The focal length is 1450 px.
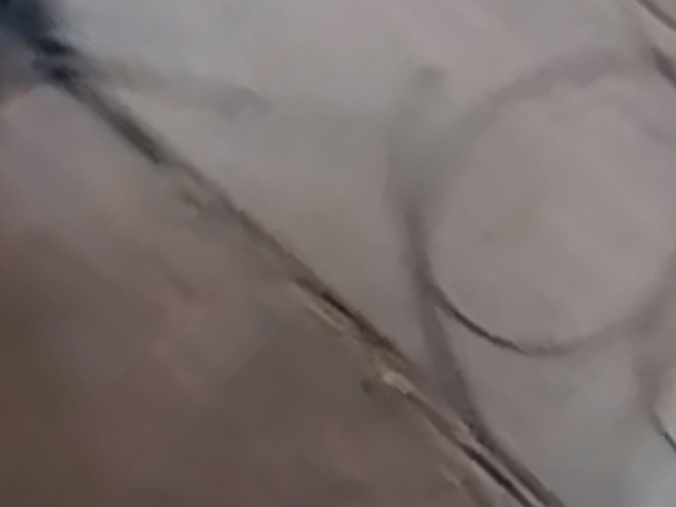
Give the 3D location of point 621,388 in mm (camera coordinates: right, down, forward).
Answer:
(182, 87, 920)

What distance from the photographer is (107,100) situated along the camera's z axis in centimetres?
103.0

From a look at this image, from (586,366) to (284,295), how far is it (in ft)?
0.71

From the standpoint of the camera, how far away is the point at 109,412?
39.08 inches

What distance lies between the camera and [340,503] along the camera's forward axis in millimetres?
950

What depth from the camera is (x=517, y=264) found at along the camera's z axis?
0.98m

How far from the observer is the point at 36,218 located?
101.7 centimetres

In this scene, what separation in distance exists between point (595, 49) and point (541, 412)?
0.25 metres

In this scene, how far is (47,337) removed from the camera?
1002 millimetres

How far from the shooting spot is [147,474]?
980mm

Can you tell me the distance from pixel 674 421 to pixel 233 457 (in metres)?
0.29

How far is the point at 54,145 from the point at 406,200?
0.24 meters

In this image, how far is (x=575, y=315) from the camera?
0.97 meters

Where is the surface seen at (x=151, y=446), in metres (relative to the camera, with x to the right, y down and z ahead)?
(-0.121, 0.128, 0.986)

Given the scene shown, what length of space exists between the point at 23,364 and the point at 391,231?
0.26 metres

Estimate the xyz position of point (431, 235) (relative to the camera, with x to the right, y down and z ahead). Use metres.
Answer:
(0.065, -0.012, 1.000)

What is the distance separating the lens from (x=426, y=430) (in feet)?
3.13

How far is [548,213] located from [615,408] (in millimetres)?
144
